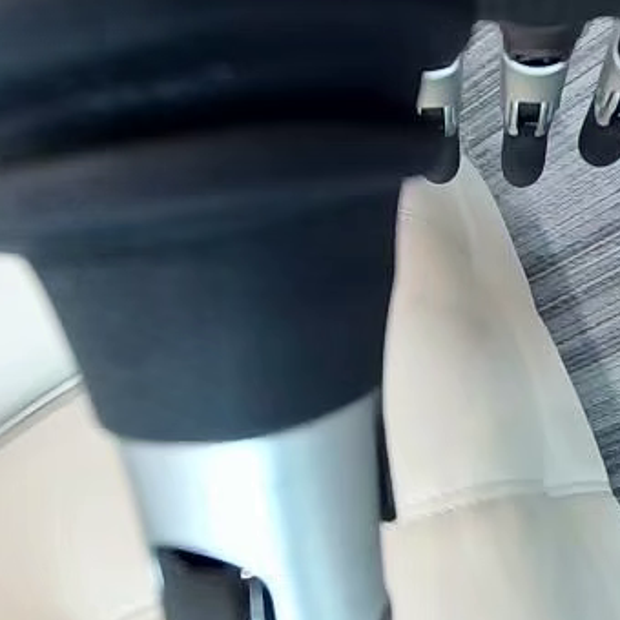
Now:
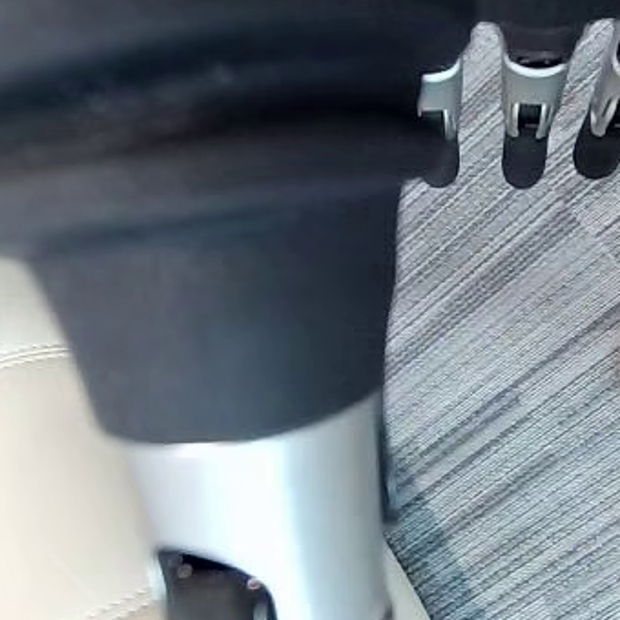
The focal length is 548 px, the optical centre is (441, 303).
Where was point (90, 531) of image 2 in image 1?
[421, 370]
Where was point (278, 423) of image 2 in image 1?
on the gripper
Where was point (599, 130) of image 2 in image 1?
on the gripper
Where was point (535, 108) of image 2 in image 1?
on the gripper
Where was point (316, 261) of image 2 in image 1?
on the gripper
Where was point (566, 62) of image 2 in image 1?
on the gripper
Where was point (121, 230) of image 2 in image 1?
on the gripper
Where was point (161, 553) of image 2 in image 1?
on the gripper
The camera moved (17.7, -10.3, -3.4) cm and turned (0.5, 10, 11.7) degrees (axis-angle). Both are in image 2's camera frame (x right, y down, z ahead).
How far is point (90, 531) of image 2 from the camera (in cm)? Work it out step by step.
Match in image 1: (421, 370)
Lens distortion: small
With the camera's turn undone = (421, 370) rotated by (-0.5, -10, -11.7) degrees = (339, 389)
Parallax in x = 339 - 90 = 249 px
Pixels from centre = 339 - 441 = -102 px
Depth = (focal length · move right - pixels from centre · move ahead) / parallax = (548 · 17.7 - (-102) · (-3.4)) / 249 = (9699.6 - 346.8) / 249 = 9352.8 / 249 = 37.6 cm
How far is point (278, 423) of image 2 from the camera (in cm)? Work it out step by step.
Match in image 1: it moves with the camera, so can't triangulate
Estimated depth ≈ 5.1 cm
